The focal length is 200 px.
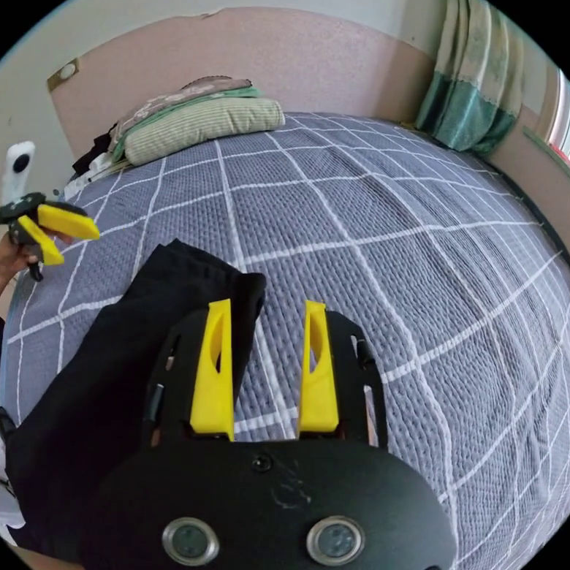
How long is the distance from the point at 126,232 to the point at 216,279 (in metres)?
0.23

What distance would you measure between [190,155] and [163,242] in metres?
0.34

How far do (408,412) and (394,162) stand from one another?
0.58m

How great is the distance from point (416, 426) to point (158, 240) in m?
0.41

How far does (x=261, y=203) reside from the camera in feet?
1.05

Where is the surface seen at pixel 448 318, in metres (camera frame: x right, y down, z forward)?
(0.215, 0.039, 0.218)

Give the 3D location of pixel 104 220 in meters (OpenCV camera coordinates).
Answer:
(-0.371, -0.145, 0.317)

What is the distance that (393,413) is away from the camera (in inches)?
6.42

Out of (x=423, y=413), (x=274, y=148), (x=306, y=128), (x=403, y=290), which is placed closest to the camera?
(x=423, y=413)

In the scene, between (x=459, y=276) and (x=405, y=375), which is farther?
(x=459, y=276)

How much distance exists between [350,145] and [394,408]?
0.62 metres

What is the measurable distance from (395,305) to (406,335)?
39mm

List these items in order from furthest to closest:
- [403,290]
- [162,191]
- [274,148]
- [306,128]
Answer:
[306,128] > [274,148] > [162,191] > [403,290]

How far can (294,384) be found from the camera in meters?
0.18

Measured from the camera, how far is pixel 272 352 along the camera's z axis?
7.68 inches

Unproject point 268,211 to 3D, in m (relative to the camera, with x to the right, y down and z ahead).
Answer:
(-0.025, -0.114, 0.308)

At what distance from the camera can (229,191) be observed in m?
0.34

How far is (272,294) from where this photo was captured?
0.752 feet

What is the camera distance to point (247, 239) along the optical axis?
0.27m

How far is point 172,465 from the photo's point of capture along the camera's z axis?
36 mm

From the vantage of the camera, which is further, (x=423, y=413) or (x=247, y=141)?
(x=247, y=141)

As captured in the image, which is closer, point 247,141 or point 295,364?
point 295,364

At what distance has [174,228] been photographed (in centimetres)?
28.9
